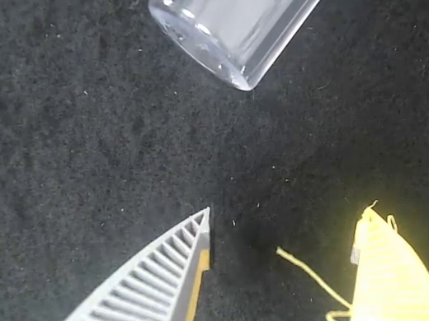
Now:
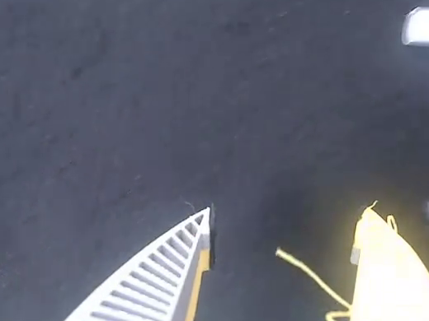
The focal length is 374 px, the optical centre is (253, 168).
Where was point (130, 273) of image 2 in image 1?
on the gripper
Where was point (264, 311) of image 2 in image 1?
hidden
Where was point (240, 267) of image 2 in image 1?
[111, 204]
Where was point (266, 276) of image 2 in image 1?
[148, 202]
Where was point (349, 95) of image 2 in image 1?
out of view
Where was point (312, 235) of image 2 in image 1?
[185, 131]
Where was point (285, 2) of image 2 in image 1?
out of view
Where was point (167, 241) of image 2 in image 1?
on the gripper
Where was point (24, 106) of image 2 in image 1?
out of view
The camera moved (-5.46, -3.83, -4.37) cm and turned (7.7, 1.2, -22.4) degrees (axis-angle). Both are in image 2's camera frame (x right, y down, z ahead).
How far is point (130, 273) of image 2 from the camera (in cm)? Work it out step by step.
Match in image 1: it moves with the camera, so can't triangulate
Depth ~ 9.7 cm
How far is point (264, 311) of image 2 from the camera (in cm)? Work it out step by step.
Match in image 1: hidden, so can't triangulate
Depth ~ 18.0 cm
